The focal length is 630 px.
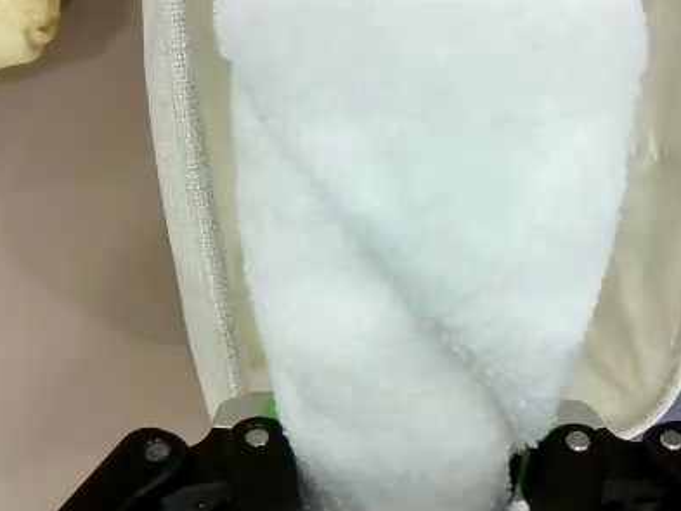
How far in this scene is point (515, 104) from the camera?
8.1 cm

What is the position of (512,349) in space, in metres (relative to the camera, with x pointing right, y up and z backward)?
(0.027, -0.015, -0.096)

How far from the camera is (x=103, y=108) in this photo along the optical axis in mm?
264

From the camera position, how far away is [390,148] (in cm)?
8.5

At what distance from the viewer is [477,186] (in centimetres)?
8.6

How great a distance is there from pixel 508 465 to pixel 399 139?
0.207ft

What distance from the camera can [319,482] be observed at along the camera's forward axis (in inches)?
4.36

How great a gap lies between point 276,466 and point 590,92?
77 mm

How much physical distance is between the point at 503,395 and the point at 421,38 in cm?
5.9

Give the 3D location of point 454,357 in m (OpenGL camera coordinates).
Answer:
(0.018, -0.016, -0.098)

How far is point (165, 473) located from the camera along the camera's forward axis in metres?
0.101

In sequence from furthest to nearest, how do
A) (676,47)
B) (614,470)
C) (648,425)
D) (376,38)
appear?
(648,425), (676,47), (614,470), (376,38)

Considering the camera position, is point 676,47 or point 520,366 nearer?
point 520,366

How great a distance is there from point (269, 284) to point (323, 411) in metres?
0.023

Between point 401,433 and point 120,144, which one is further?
point 120,144

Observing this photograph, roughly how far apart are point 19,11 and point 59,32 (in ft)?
0.206

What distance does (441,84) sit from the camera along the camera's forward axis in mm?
80

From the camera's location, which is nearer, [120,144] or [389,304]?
[389,304]

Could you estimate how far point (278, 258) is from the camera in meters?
0.099

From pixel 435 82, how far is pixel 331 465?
68 mm

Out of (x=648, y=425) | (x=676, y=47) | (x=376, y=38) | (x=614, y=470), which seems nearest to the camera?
(x=376, y=38)

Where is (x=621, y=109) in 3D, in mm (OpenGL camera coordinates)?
(41, 21, -85)

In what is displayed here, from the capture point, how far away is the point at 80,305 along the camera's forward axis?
0.982 feet
